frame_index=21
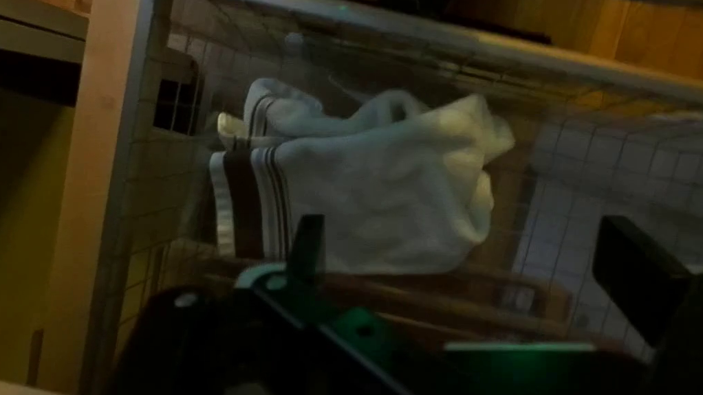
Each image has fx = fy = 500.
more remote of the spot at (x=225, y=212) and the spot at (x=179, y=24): The spot at (x=225, y=212).
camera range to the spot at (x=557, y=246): 586 millimeters.
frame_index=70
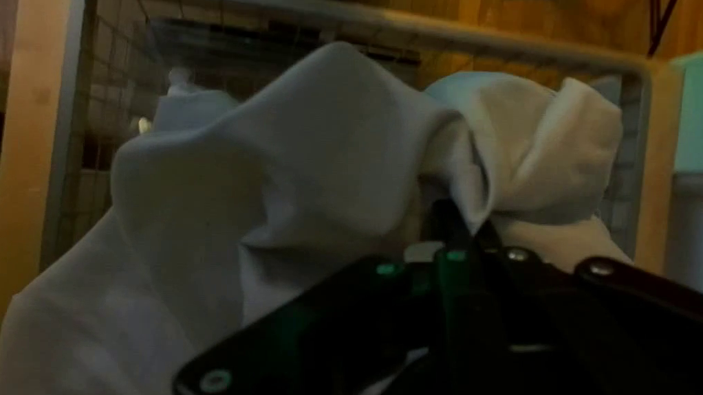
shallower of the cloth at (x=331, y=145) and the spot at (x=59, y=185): The cloth at (x=331, y=145).
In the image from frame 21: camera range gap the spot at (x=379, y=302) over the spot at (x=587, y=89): 176 millimeters.
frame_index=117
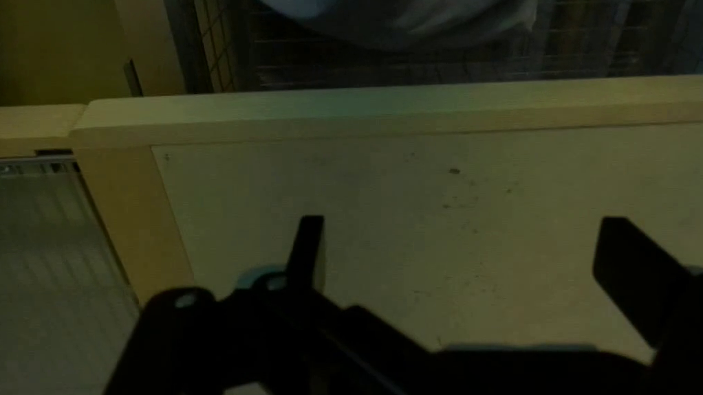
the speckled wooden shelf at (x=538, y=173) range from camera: 329 millimeters.
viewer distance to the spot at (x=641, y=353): 468 millimeters.
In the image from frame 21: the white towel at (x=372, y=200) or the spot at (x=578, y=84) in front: The spot at (x=578, y=84).
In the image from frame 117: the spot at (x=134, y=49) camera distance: 393 millimeters.
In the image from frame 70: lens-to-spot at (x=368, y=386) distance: 116 millimeters.
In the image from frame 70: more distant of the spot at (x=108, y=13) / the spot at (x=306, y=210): The spot at (x=108, y=13).
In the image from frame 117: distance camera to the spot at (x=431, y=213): 345 millimeters.
